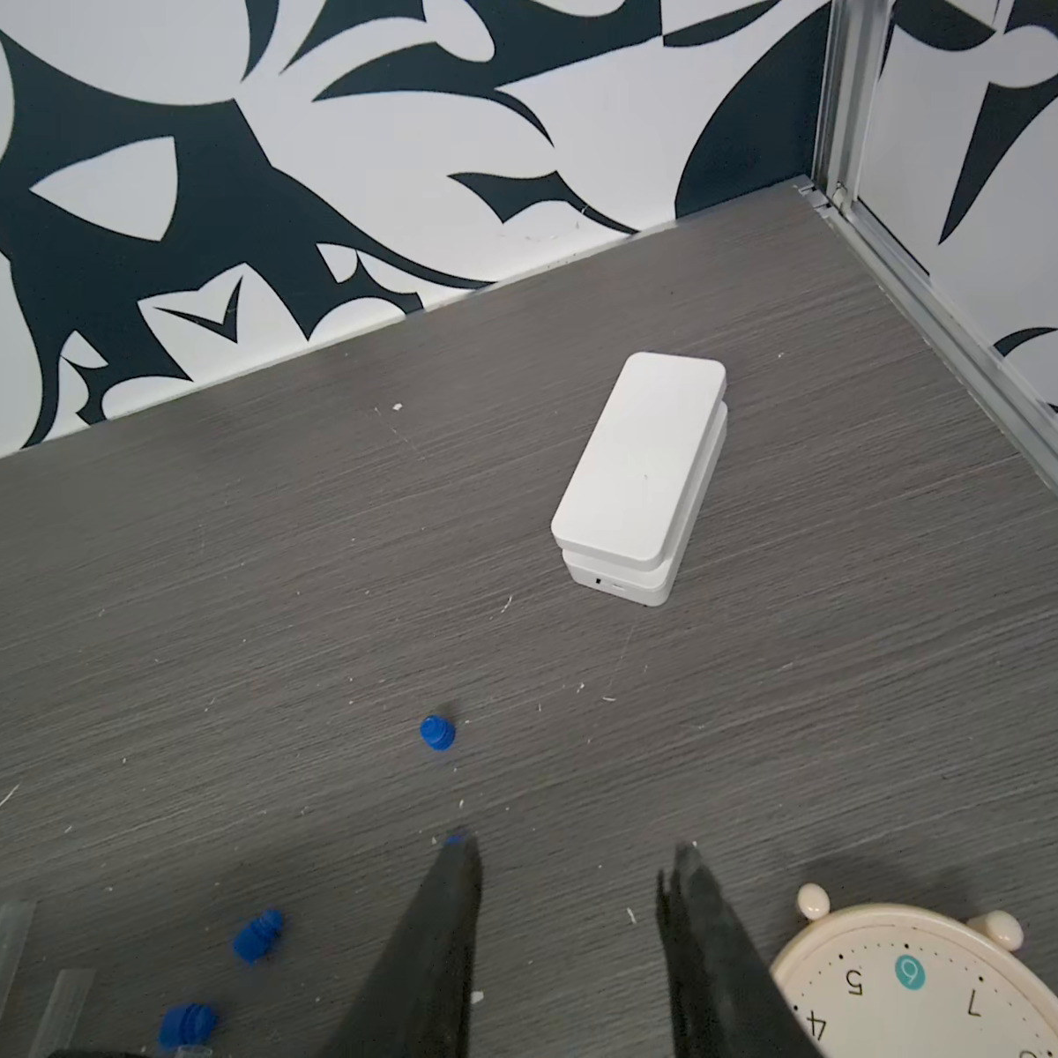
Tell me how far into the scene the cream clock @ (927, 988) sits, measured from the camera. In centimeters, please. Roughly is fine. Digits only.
22
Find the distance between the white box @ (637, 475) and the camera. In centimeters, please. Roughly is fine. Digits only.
34
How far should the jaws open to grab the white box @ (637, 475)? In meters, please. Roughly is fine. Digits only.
0.08
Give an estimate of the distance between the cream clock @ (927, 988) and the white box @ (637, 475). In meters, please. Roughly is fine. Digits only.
0.25
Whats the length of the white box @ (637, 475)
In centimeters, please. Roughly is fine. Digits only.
15
